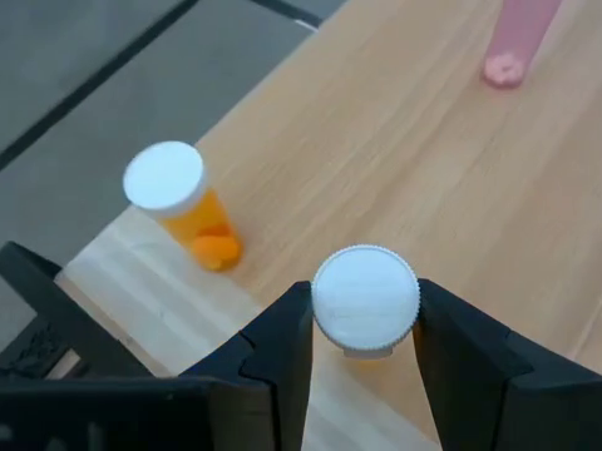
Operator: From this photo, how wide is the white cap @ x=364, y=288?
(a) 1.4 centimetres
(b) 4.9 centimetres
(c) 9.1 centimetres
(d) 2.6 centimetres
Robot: (d) 2.6 centimetres
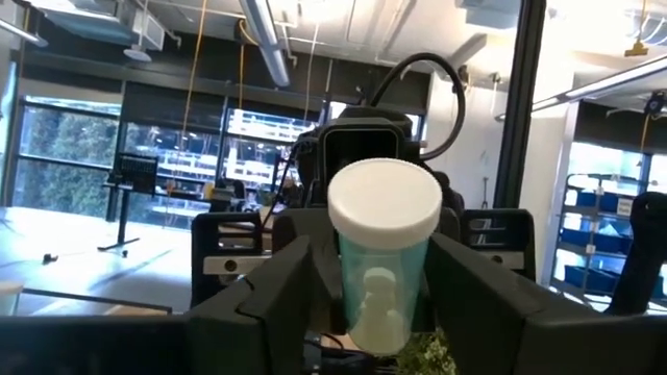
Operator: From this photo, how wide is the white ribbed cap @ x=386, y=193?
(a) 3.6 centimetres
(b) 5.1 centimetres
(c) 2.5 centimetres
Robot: (c) 2.5 centimetres
